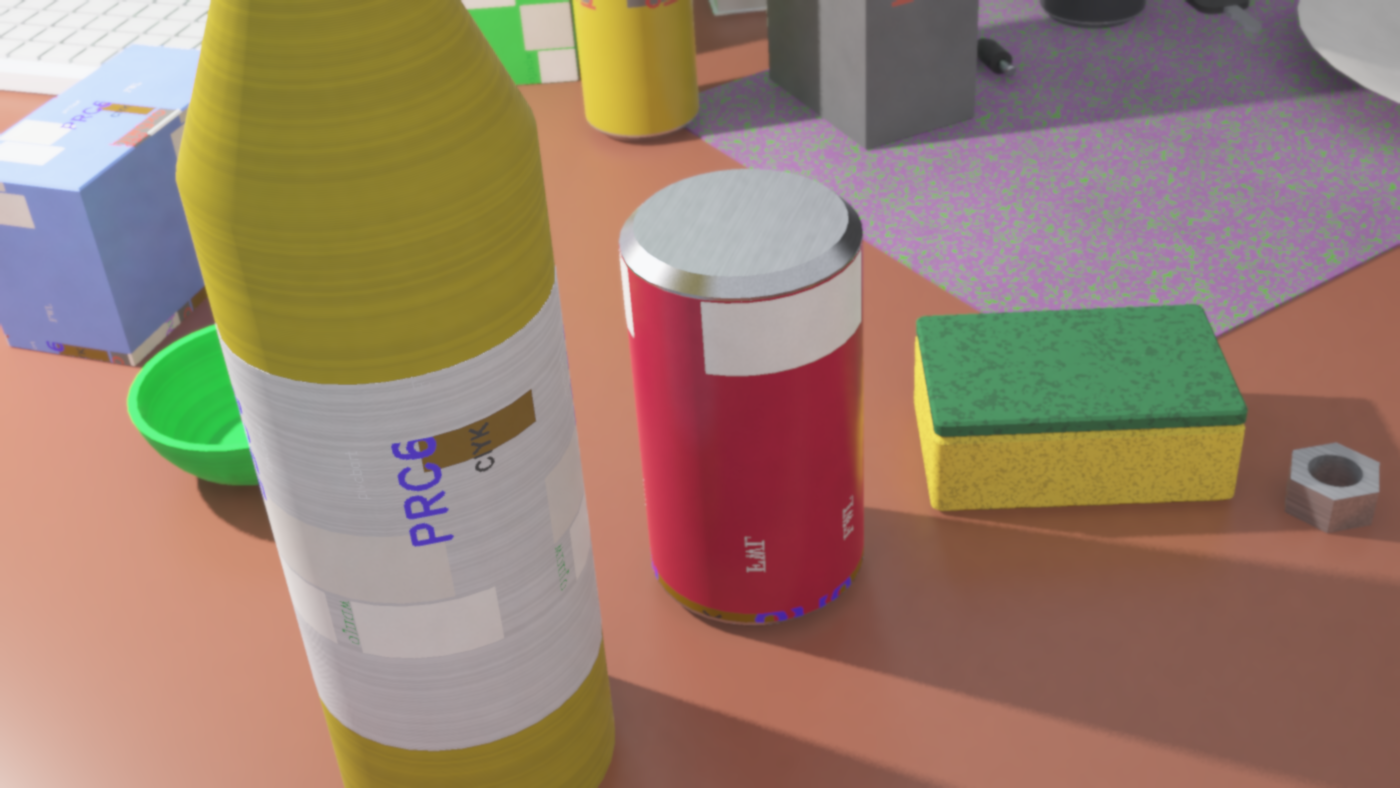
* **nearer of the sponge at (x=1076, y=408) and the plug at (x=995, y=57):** the sponge
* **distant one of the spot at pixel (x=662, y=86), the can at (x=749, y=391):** the spot at pixel (x=662, y=86)
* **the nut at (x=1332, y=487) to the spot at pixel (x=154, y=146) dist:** 43.2 centimeters
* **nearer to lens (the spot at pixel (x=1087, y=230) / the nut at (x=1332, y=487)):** the nut at (x=1332, y=487)
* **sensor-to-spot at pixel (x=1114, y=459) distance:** 50.9 centimeters
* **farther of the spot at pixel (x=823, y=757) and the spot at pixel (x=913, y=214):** the spot at pixel (x=913, y=214)
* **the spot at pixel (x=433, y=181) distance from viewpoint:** 31.9 centimeters
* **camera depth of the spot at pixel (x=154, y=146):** 61.3 centimeters
